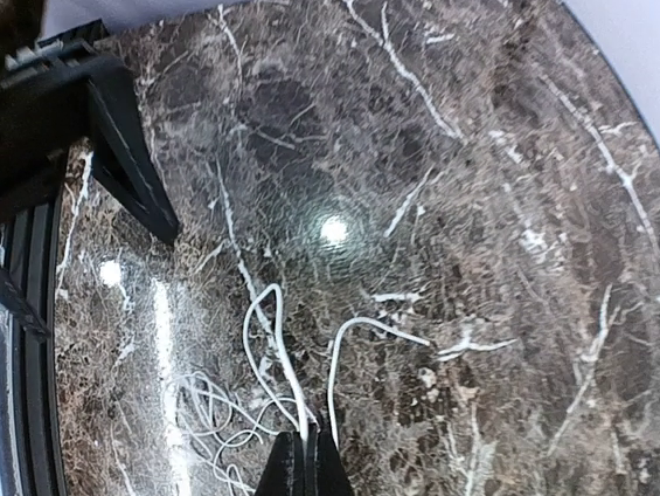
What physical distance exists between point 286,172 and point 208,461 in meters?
0.261

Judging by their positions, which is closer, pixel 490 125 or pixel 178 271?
pixel 178 271

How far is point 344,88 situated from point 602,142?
0.999 ft

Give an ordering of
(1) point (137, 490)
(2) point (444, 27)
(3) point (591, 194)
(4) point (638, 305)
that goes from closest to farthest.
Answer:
1. (1) point (137, 490)
2. (4) point (638, 305)
3. (3) point (591, 194)
4. (2) point (444, 27)

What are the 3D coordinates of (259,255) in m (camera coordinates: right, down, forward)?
(-0.060, 0.006, 0.337)

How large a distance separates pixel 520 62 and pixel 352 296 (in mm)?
355

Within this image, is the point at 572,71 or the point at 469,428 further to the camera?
the point at 572,71

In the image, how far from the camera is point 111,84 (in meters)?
0.140

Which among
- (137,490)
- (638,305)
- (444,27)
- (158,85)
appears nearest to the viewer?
(137,490)

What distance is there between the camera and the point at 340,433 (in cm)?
28.7

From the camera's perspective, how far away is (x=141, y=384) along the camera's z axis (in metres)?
0.297

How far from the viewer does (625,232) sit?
1.123 feet

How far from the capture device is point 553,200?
0.354 m

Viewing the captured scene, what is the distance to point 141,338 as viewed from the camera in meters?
0.311

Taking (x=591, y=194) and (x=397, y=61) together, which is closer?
(x=591, y=194)

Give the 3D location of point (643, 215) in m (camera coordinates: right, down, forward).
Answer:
(0.346, -0.034, 0.348)

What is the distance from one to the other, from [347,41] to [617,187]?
348 mm

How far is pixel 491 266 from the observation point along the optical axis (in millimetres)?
332

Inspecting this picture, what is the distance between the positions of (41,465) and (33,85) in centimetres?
33.8

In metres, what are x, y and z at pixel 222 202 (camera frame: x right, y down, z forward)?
(-0.098, -0.041, 0.354)

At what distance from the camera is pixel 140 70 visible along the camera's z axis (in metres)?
0.419

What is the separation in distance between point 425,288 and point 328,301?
0.081 m

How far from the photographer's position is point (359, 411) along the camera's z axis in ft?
0.961
